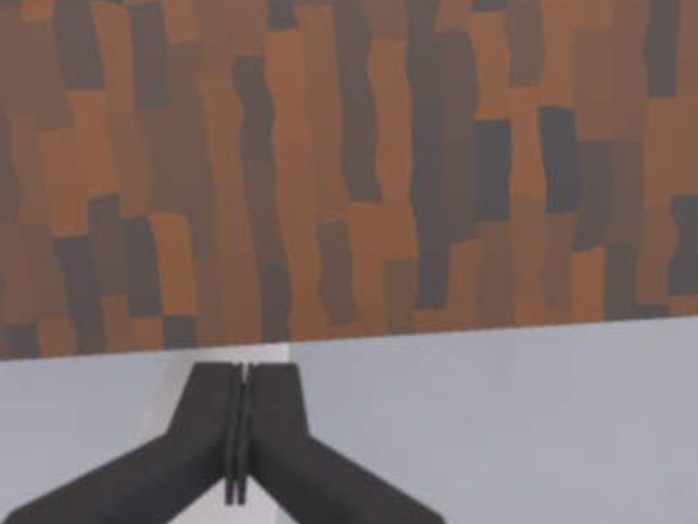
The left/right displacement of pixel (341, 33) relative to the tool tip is 2.4 centimeters to the right.
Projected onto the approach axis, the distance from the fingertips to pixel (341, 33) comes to 25.6 centimeters.
